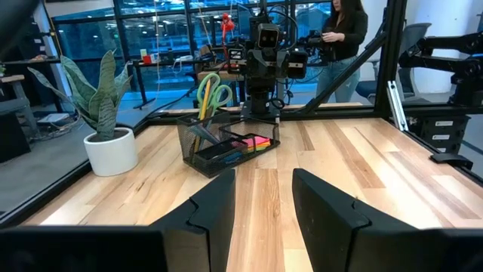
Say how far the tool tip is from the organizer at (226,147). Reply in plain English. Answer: roughly 41.4 cm
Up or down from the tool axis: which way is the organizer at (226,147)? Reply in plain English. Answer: Move down.
